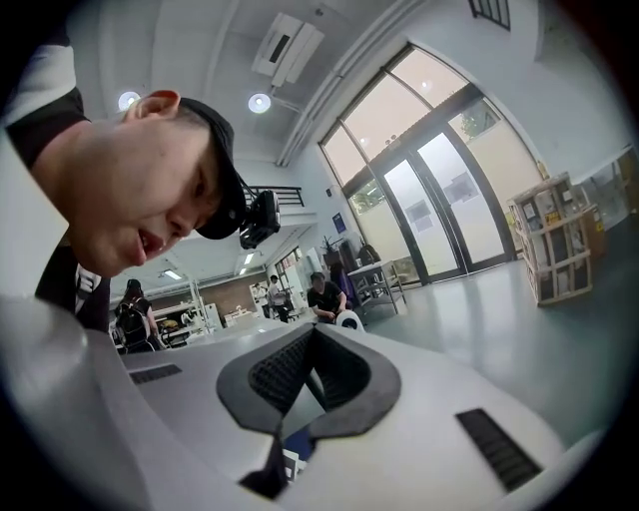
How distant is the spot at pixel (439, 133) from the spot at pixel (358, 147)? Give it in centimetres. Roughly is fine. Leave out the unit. 169
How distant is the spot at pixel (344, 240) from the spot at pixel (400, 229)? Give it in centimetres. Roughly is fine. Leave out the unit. 119
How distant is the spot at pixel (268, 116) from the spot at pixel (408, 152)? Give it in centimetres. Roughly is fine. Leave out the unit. 393
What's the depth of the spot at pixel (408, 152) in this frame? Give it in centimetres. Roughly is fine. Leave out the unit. 221
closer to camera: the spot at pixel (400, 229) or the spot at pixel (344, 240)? spot at pixel (400, 229)
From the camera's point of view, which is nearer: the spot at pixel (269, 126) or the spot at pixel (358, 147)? spot at pixel (358, 147)
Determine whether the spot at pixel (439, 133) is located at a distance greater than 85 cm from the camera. Yes
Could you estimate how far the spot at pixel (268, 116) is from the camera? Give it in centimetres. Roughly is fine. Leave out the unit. 338
